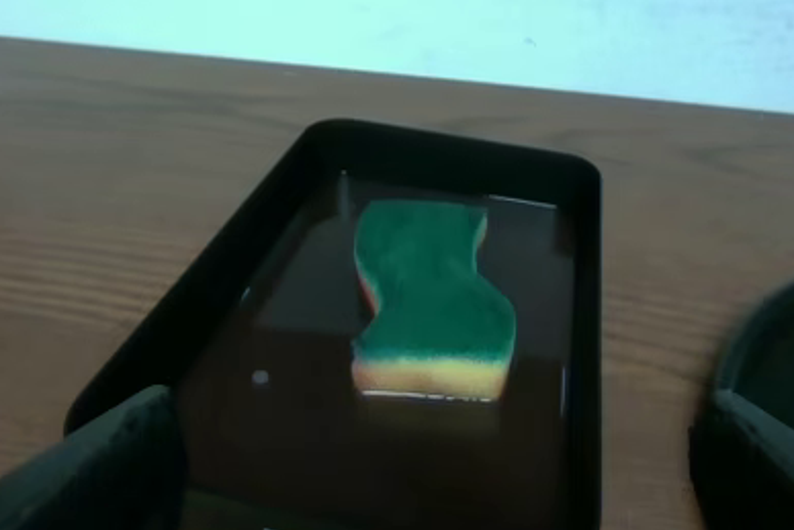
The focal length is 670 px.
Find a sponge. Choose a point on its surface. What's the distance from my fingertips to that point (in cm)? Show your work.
Where the fingertips would meet: pixel (434, 425), depth ~ 9.5 cm
Sponge: pixel (432, 348), depth ~ 28.6 cm
Forward = object depth - fingertip depth = 28.6 - 9.5 = 19.1 cm
Right of the fingertips ~ -0.3 cm
Down from the fingertips ~ 3.5 cm
Total distance = sqrt(forward**2 + right**2 + down**2) = sqrt(19.1**2 + (-0.3)**2 + 3.5**2) = 19.4 cm
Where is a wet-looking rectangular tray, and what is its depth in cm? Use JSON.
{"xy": [338, 471], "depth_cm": 26.5}
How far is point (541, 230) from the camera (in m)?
0.41
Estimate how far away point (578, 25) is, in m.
0.57
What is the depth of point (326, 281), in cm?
36.0
